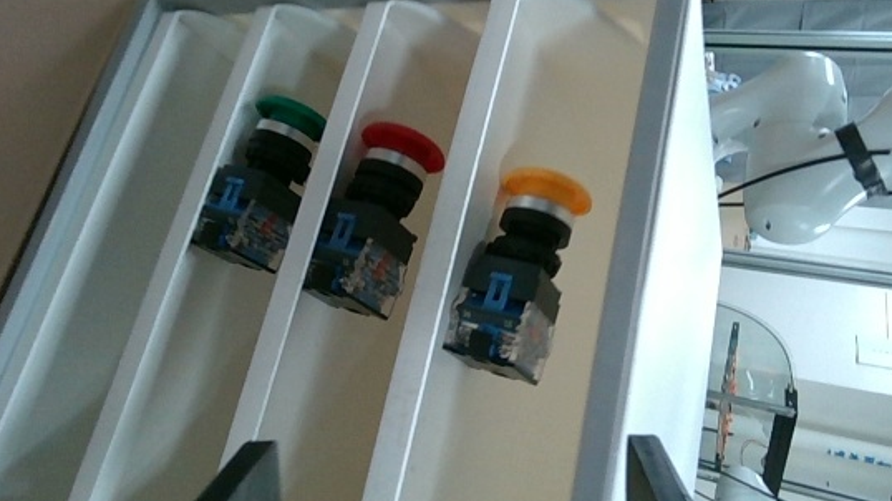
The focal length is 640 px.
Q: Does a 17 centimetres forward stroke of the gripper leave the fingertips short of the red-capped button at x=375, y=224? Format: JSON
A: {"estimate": false}
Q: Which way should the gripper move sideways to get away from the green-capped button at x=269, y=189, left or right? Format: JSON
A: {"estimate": "right"}
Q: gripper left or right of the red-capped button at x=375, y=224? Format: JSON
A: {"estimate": "right"}
